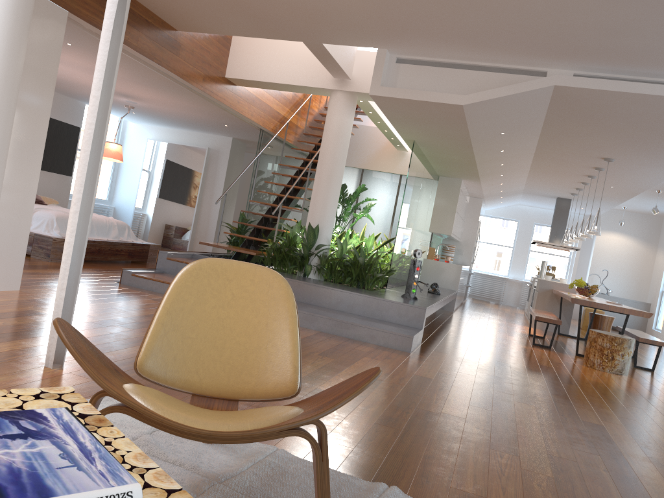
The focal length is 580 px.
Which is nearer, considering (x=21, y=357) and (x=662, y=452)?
(x=21, y=357)

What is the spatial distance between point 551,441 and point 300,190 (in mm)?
5968

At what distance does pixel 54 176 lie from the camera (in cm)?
952

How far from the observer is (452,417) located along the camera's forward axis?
3310 mm

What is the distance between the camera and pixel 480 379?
4.53 metres

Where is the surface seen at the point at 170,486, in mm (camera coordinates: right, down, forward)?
(-221, 326, 788)

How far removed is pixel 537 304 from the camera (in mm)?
9687

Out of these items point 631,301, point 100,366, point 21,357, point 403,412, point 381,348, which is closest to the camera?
point 100,366

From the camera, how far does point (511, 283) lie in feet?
47.4

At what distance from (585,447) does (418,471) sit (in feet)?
4.41

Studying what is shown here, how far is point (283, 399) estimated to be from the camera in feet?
6.44

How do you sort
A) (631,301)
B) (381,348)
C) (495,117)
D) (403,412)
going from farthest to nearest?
(631,301), (495,117), (381,348), (403,412)

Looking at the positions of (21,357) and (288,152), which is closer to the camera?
(21,357)

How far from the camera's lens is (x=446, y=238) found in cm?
1233

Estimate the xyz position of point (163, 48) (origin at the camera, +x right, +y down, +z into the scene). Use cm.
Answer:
(-171, -203, 582)

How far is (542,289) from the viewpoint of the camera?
31.7 ft

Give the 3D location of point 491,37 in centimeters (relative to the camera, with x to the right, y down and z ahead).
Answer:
(128, -170, 463)

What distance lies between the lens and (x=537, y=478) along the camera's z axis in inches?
101

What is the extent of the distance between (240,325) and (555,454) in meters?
1.90

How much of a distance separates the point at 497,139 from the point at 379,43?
2196 millimetres

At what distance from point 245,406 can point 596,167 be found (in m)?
6.96

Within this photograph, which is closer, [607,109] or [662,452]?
[662,452]

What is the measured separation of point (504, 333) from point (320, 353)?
445cm
